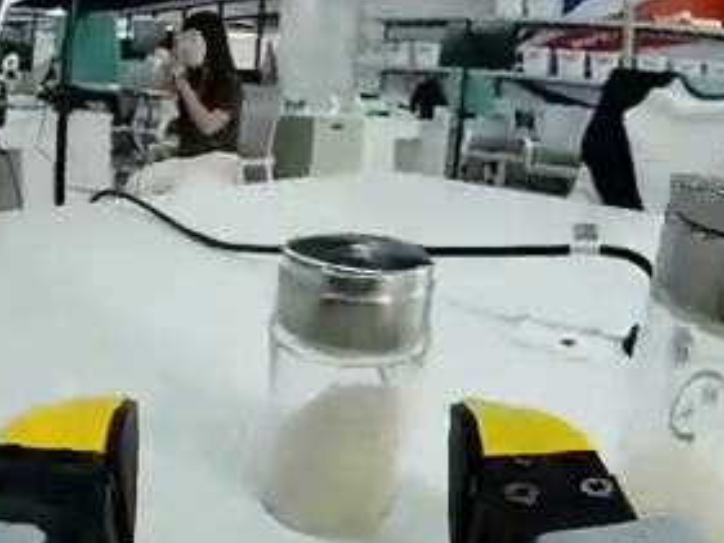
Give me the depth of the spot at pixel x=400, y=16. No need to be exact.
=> about 17 ft
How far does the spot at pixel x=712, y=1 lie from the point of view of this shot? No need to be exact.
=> about 12 ft
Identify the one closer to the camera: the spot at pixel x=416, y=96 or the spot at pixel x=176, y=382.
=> the spot at pixel x=176, y=382
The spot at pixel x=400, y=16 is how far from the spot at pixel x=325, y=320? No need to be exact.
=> about 19 ft
